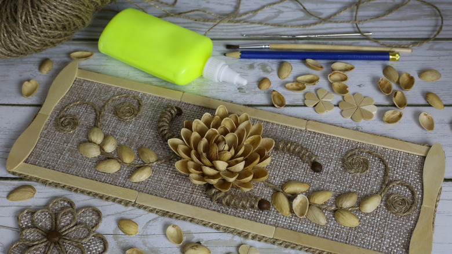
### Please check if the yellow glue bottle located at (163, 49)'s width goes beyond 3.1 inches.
nope

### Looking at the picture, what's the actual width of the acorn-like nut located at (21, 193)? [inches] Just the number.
0.5

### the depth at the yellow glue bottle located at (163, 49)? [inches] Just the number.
21.7

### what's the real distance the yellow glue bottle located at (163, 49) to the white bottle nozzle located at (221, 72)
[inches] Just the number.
2.2

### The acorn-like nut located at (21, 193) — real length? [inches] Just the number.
1.0

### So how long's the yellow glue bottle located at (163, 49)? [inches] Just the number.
5.4

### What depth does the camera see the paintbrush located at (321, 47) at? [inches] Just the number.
23.2

